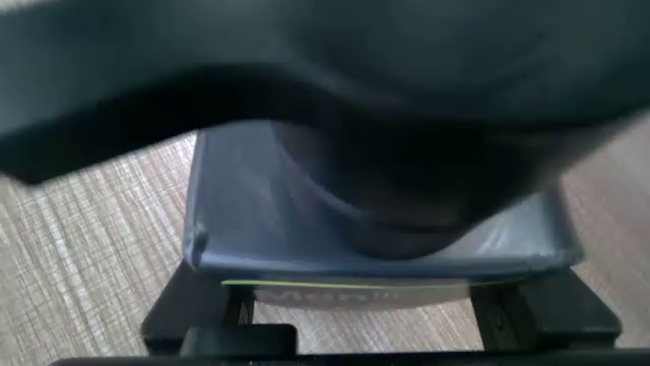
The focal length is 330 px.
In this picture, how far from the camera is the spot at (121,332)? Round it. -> 11 centimeters
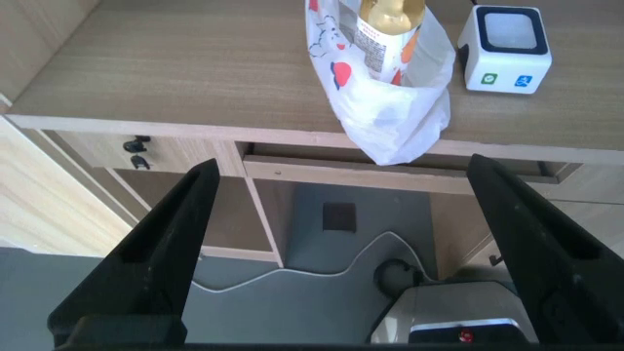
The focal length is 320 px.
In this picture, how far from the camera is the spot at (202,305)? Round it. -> 94 centimeters
